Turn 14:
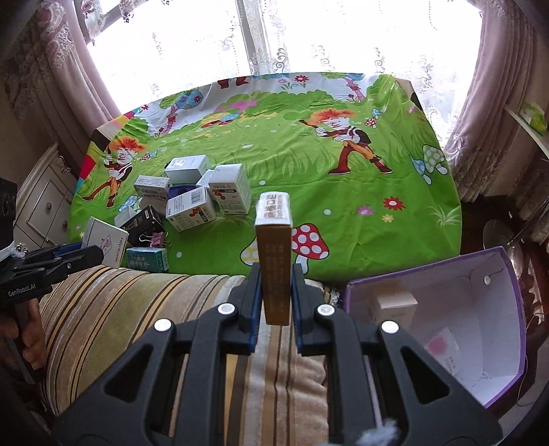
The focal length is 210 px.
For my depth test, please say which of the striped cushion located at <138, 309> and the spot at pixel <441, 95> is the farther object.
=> spot at pixel <441, 95>
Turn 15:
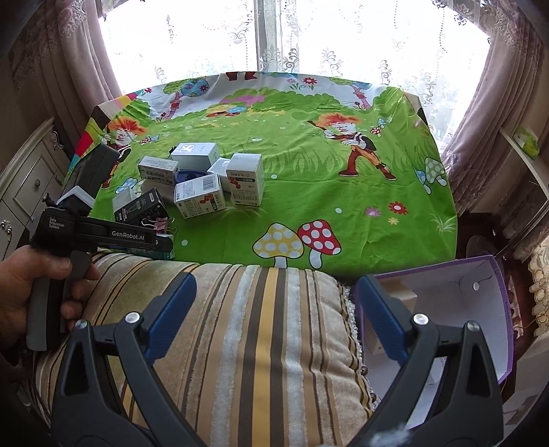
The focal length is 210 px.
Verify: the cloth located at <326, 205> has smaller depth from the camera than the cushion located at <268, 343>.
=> No
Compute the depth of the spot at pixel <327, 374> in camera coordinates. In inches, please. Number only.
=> 4.7
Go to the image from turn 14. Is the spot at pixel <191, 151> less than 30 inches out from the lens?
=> Yes
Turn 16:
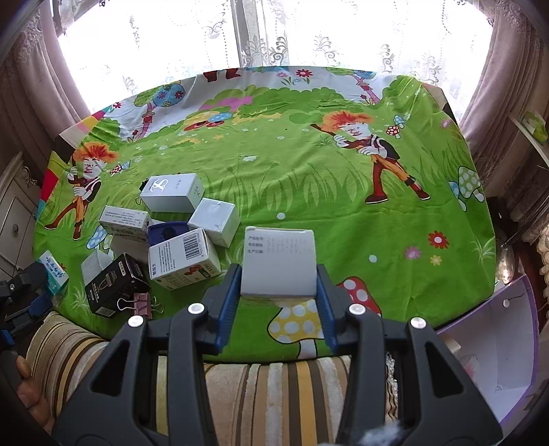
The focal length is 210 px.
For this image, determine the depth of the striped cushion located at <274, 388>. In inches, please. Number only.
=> 4.7
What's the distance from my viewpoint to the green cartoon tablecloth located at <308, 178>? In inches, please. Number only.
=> 11.6
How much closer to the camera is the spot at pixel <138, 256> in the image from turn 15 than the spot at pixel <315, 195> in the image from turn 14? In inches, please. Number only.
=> 3.2
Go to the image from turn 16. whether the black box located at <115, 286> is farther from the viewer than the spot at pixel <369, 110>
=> No
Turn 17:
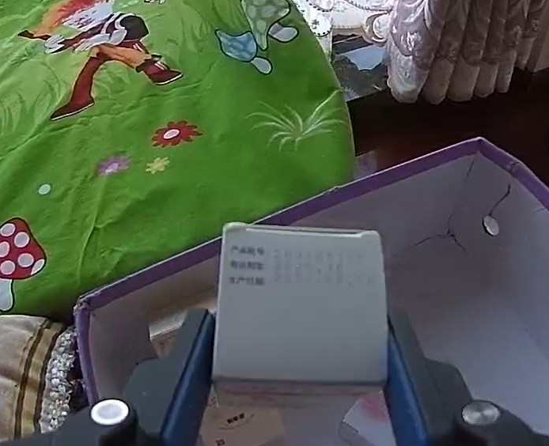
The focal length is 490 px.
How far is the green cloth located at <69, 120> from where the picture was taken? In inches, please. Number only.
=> 14.9
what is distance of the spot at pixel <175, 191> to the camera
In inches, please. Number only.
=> 12.7
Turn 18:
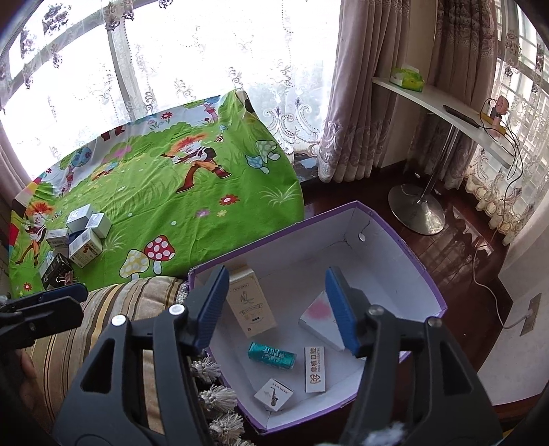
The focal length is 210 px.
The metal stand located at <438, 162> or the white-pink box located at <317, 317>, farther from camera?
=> metal stand
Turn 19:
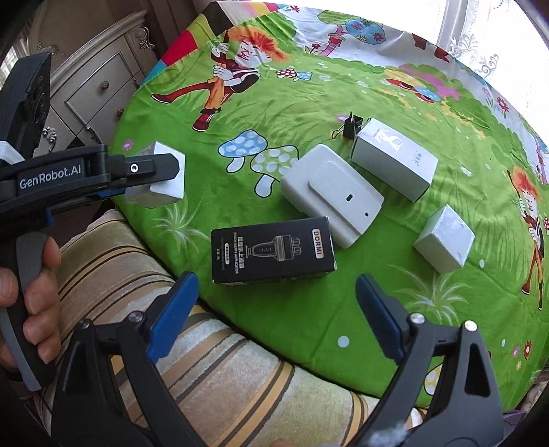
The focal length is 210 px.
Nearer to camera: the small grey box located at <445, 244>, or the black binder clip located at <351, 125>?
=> small grey box
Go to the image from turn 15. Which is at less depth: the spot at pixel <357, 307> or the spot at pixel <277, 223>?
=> spot at pixel <357, 307>
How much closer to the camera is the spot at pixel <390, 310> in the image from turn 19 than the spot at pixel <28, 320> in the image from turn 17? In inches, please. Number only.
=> 7.6
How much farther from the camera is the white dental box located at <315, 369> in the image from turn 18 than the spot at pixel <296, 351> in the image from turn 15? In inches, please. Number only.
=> 4.9
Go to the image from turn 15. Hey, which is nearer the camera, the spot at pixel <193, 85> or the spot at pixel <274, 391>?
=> spot at pixel <274, 391>
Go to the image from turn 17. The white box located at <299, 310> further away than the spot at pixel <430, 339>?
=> No
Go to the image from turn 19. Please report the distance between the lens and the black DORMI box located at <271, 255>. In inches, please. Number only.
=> 5.3
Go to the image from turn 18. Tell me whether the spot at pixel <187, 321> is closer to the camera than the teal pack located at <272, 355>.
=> Yes
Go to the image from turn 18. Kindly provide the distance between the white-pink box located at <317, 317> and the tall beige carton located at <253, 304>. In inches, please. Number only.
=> 4.1
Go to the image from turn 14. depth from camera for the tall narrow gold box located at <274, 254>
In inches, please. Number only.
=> 3.6
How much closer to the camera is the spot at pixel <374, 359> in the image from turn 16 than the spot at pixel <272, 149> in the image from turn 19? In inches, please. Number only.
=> 6.8
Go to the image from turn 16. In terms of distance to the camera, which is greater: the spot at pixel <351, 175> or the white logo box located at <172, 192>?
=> spot at pixel <351, 175>
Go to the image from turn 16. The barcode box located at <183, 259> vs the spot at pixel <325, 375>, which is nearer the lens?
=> spot at pixel <325, 375>
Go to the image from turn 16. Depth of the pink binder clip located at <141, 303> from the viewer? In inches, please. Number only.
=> 7.1
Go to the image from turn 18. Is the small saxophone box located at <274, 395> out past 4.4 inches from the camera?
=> Yes
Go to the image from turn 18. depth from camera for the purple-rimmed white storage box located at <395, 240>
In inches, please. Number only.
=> 11.8
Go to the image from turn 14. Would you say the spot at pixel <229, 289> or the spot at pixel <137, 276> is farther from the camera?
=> spot at pixel <137, 276>
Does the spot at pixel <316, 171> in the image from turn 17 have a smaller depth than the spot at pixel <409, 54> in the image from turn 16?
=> Yes
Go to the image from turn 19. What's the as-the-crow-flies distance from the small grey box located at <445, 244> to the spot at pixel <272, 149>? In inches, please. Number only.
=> 7.6
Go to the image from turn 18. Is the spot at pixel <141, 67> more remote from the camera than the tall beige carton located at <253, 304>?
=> Yes
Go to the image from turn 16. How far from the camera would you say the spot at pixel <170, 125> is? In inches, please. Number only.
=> 17.5
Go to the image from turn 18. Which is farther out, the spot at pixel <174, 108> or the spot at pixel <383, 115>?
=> spot at pixel <383, 115>
